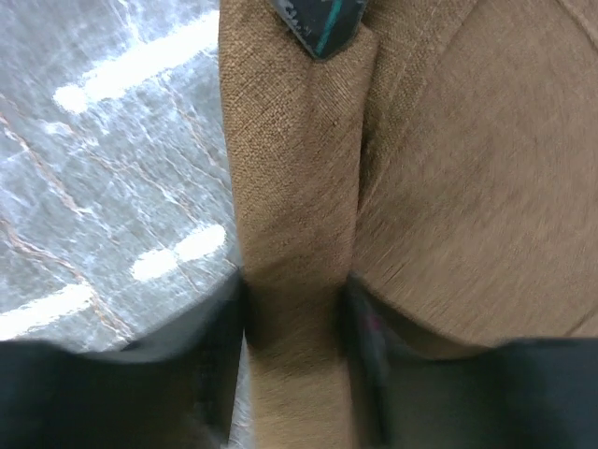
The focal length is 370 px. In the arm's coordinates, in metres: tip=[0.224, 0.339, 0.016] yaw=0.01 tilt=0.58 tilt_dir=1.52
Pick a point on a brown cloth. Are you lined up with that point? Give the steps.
Brown cloth: pixel (422, 161)
Going straight down, the gripper lands at: (292, 276)
Error right in the image ≈ 0.050 m
Error up in the image ≈ 0.045 m
Image right, in the arm's axes = (cos(yaw), sin(yaw)) = (cos(0.01), sin(0.01)) = (1.000, 0.010)
Image up, in the arm's axes = (-sin(yaw), cos(yaw)) = (-0.010, 1.000)
Move = error right · image right + error up · image up = 0.050 · (1.000, 0.010) + 0.045 · (-0.010, 1.000) = (0.050, 0.045) m
Target = tip + move = (0.224, 0.339) + (0.050, 0.045) = (0.274, 0.384) m
Length of the move = √(0.050² + 0.045²) = 0.067 m
Lined up (within 0.02 m)? 0.067 ≥ 0.02, so no
